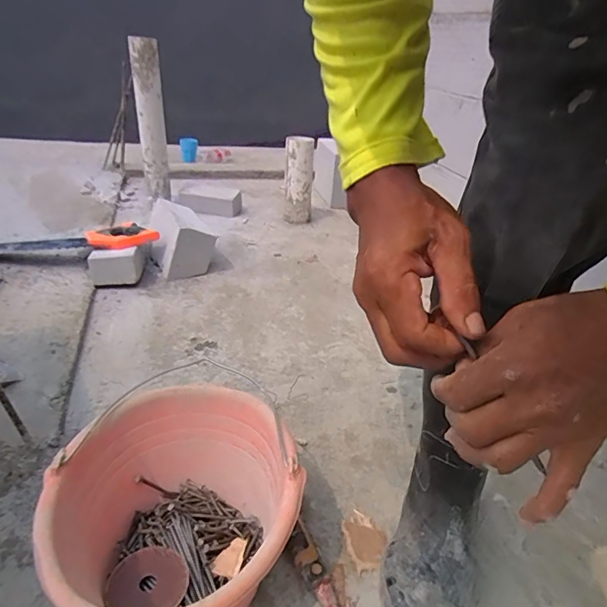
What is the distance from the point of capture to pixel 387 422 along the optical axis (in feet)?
2.404

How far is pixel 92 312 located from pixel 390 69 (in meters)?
0.873

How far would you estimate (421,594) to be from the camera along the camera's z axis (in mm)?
459

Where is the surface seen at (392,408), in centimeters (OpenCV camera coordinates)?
(14.8, 17.3, 75.9)

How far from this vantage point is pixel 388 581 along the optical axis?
1.584 ft

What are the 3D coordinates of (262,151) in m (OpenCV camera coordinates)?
(-0.206, -0.765, 2.384)

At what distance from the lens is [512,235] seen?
1.056 feet

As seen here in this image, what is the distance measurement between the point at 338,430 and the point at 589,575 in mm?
362

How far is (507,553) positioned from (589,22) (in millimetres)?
562

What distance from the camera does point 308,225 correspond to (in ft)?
5.204

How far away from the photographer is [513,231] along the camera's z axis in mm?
319

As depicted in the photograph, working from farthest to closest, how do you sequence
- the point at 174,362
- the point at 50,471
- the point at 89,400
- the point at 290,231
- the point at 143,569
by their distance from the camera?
the point at 290,231 > the point at 174,362 > the point at 89,400 > the point at 143,569 > the point at 50,471

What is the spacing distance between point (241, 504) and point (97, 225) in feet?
3.778

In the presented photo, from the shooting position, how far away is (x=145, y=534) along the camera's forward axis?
0.507 m

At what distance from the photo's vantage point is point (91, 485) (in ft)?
1.524

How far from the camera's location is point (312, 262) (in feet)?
4.329

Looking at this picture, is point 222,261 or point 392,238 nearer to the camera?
point 392,238

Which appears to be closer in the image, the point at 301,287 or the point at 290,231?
the point at 301,287

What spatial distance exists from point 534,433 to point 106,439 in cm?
41.0

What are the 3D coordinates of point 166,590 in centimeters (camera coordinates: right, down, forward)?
(-13.4, 28.1, 44.8)

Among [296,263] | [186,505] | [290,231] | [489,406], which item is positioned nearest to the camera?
[489,406]

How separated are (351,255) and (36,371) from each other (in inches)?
34.85

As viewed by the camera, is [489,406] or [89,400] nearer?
[489,406]
